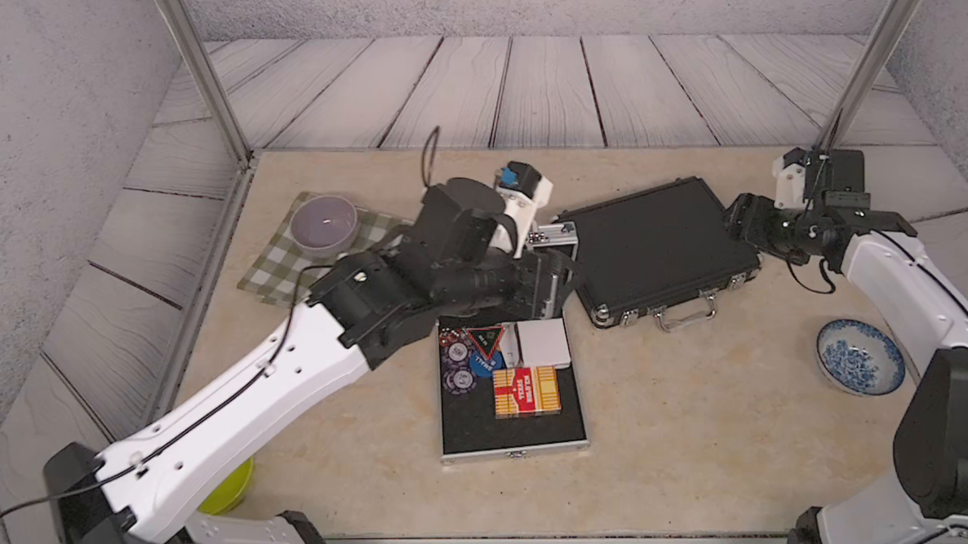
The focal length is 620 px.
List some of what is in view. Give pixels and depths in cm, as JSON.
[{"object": "blue white patterned bowl", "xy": [848, 356], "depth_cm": 93.4}]
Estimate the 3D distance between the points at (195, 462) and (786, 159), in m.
0.78
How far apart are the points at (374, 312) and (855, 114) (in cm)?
106.0
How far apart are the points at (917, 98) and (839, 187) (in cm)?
44.6
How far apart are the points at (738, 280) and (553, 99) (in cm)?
46.6
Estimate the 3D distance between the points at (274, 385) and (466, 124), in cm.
83.5
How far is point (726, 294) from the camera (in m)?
1.01
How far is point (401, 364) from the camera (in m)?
0.94
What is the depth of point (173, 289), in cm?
102.9
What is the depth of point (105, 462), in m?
0.41
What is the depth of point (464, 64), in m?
1.13
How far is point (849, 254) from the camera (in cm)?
62.4
